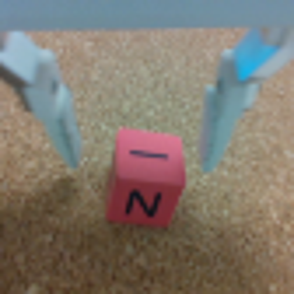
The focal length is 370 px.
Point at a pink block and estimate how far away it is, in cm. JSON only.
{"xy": [148, 183], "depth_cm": 17.1}
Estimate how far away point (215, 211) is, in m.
0.21
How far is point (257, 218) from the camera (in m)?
0.21
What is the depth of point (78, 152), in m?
0.19
